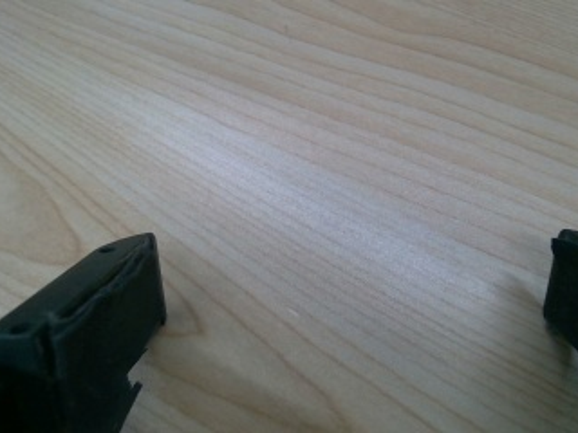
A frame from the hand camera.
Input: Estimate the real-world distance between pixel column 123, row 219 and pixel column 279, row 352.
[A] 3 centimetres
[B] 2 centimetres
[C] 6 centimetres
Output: C
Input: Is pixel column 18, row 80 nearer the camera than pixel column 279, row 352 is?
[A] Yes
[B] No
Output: B
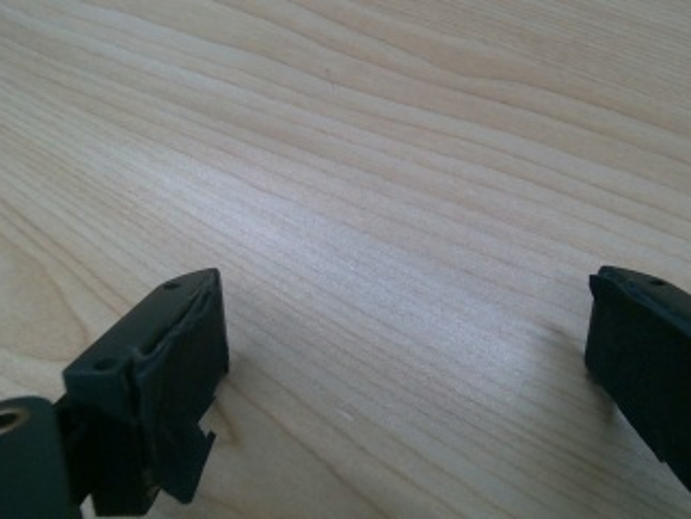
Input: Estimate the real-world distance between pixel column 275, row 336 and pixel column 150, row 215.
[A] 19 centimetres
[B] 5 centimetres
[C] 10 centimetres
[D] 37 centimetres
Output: B
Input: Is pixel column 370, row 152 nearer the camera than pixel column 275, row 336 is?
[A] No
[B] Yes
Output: A
